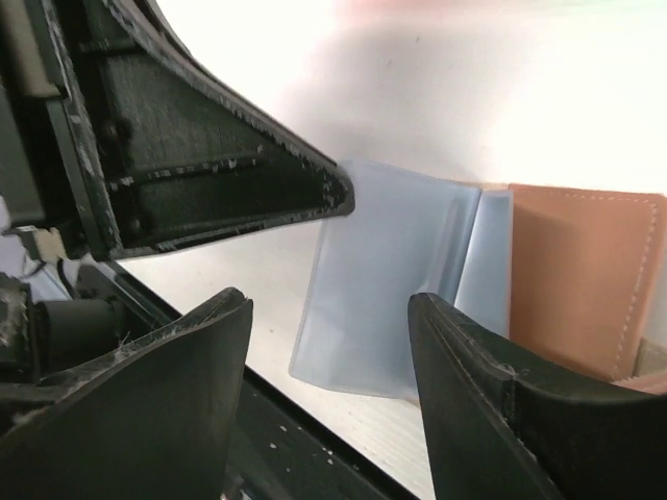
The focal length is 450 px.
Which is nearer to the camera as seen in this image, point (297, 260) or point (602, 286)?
point (602, 286)

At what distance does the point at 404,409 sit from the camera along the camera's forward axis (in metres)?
0.21

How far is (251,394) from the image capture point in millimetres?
285

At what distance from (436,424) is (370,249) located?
0.10 m

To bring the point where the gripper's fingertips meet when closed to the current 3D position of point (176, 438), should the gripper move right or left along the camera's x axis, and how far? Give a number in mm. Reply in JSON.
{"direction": "left", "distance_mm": 27}

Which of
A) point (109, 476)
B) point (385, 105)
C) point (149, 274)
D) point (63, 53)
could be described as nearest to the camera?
point (109, 476)

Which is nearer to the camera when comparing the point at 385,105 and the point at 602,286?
the point at 602,286

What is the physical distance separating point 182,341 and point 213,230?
58 millimetres

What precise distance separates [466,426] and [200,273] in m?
0.28

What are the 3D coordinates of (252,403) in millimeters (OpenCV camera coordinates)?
(-51, 97, 283)

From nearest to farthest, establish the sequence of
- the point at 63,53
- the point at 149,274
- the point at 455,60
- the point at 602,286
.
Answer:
the point at 63,53 < the point at 602,286 < the point at 455,60 < the point at 149,274

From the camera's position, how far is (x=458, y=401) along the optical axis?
0.09 m

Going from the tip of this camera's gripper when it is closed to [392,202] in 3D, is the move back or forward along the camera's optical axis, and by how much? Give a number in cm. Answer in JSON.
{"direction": "forward", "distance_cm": 5.4}

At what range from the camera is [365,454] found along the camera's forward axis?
22.7cm

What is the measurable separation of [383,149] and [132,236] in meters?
0.14

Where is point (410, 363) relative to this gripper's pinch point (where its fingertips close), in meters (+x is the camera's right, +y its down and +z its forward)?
(0.037, 0.034, 0.055)

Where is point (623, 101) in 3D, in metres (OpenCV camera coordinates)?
(0.107, -0.055, 0.163)

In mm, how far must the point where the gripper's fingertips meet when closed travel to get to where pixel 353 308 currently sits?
61

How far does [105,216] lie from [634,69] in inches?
7.43

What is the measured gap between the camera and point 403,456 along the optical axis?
0.696 feet

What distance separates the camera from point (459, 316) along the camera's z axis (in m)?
0.12

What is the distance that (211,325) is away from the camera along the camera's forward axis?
10.7 centimetres

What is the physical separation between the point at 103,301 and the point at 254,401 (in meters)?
0.20

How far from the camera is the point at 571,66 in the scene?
175mm

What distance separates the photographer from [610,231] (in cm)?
15.7

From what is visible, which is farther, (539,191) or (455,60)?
(455,60)

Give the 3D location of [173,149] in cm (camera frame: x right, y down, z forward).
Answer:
(-5.1, -3.2, 14.3)
